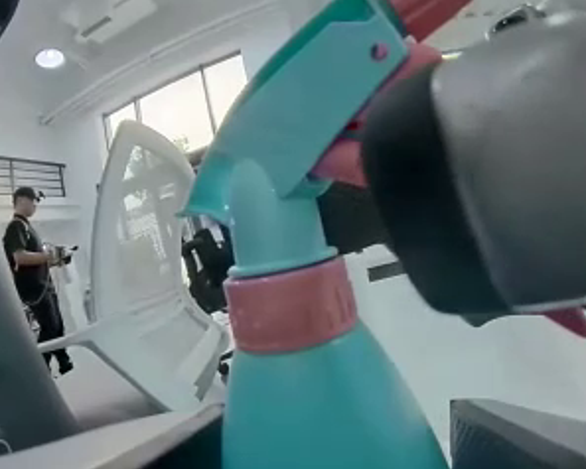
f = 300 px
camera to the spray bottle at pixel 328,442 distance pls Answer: 65mm
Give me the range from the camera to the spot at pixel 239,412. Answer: 78mm
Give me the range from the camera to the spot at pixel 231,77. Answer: 5026mm
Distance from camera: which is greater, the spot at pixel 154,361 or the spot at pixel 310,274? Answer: The spot at pixel 154,361
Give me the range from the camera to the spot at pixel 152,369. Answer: 442mm
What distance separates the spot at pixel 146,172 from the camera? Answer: 553mm
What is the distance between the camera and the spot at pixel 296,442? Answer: 66mm
